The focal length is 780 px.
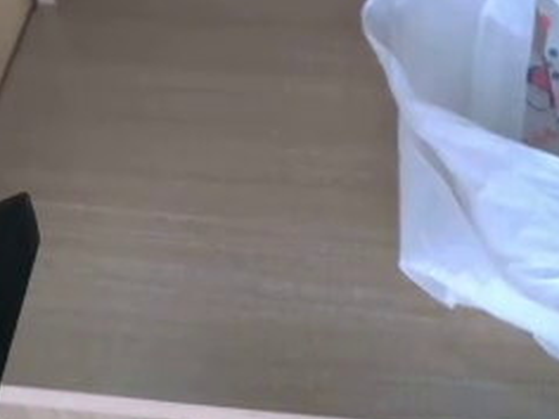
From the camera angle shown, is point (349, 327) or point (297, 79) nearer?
point (349, 327)

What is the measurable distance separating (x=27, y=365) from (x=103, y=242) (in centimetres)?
9.1

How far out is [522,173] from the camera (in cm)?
42.0

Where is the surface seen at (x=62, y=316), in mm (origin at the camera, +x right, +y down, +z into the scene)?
(-129, 64, 467)

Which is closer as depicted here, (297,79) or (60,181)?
(60,181)

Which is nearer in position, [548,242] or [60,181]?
[548,242]

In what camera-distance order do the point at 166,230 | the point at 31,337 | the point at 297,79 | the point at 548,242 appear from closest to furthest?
the point at 548,242, the point at 31,337, the point at 166,230, the point at 297,79

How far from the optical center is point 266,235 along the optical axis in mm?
505

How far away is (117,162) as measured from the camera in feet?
1.764

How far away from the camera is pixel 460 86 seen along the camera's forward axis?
1.810 feet

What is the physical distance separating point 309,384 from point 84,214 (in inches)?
7.25

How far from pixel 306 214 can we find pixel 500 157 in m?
0.137

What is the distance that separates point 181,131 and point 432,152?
178 mm

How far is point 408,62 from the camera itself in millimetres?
543

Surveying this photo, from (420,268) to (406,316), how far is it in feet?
0.135

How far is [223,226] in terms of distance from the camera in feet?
1.667

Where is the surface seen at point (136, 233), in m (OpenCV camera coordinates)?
(-0.092, 0.016, 0.503)

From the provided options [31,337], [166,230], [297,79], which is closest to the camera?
[31,337]

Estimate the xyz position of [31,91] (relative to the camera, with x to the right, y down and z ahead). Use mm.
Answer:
(-180, -84, 574)

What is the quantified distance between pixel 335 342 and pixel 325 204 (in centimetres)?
10.0

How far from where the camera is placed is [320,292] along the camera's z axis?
479mm

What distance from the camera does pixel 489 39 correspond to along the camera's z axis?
0.569 m

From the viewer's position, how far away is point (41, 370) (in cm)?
44.6
